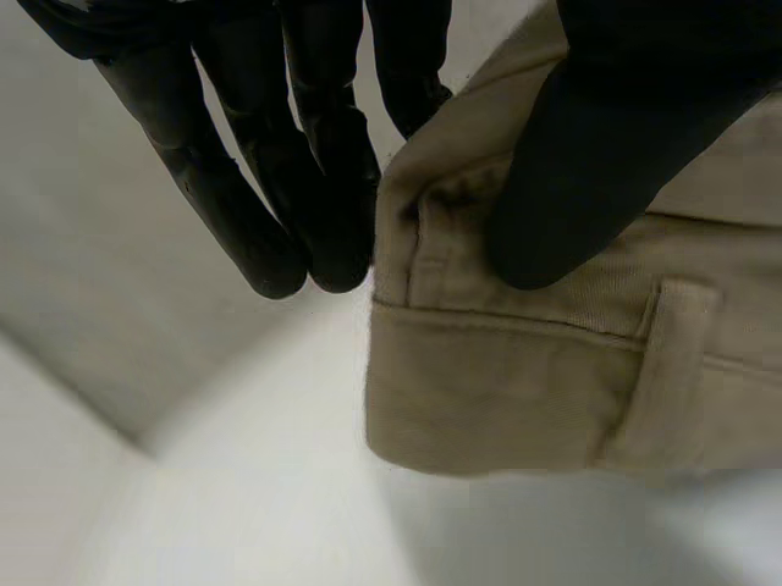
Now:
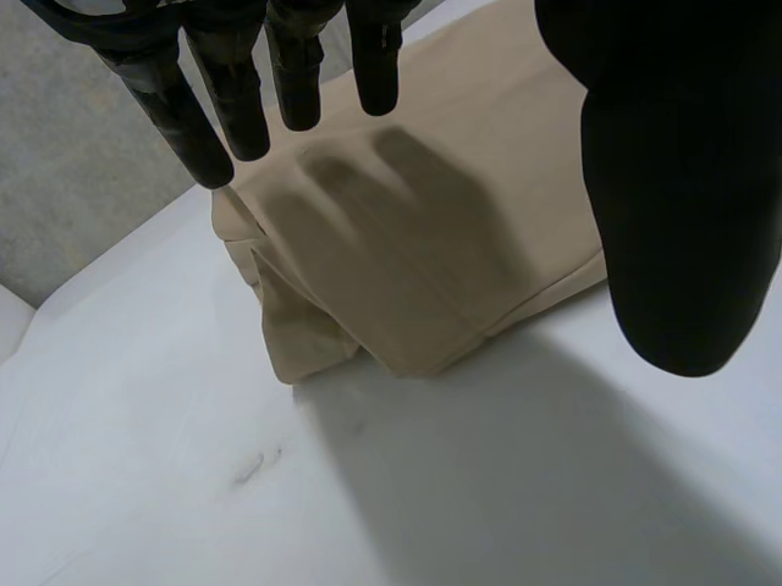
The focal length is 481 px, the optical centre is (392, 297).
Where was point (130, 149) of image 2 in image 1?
[255, 299]
